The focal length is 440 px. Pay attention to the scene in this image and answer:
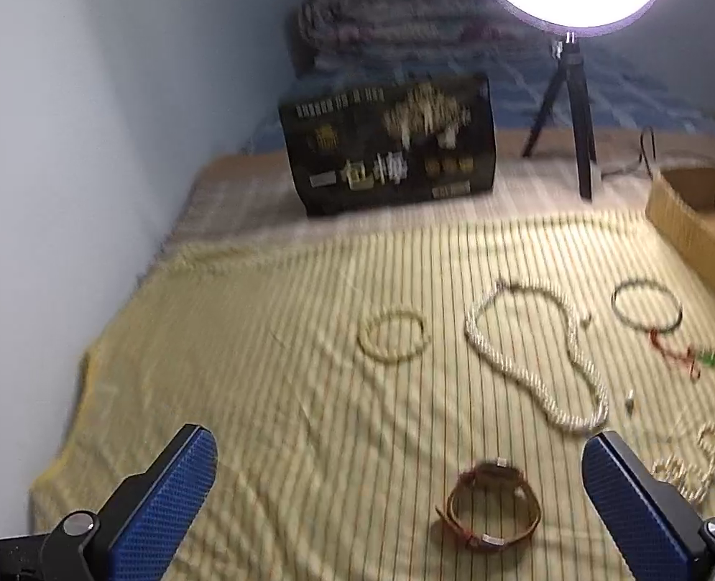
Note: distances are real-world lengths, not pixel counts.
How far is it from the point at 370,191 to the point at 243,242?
0.158m

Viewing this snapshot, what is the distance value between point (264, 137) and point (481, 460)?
2.460 ft

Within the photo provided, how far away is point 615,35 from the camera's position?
136.8 cm

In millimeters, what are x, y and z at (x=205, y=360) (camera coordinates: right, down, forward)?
(-135, 61, 374)

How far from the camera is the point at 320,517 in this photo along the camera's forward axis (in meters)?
0.262

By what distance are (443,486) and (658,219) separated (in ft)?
1.214

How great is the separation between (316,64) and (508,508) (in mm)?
1199

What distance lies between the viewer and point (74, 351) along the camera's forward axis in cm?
37.7

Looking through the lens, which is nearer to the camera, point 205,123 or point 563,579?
point 563,579

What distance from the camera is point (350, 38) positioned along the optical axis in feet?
3.545

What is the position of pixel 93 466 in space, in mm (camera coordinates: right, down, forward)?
(-227, 144, 305)

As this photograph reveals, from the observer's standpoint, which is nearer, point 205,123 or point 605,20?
point 605,20

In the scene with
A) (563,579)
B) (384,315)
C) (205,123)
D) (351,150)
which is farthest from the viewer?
(205,123)

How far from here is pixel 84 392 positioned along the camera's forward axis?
14.20 inches

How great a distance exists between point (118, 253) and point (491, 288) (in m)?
0.408

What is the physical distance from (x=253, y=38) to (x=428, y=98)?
61.7cm

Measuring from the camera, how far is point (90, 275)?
16.32 inches

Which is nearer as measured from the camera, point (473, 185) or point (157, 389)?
point (157, 389)

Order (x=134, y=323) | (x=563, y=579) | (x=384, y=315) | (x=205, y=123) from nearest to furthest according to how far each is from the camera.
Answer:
(x=563, y=579) → (x=384, y=315) → (x=134, y=323) → (x=205, y=123)

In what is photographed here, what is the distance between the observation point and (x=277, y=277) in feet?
1.460

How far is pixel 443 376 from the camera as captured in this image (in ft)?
1.078

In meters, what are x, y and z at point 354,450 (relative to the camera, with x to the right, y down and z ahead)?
(-0.003, 0.111, 0.296)

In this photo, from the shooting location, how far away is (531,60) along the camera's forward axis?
1.057 m
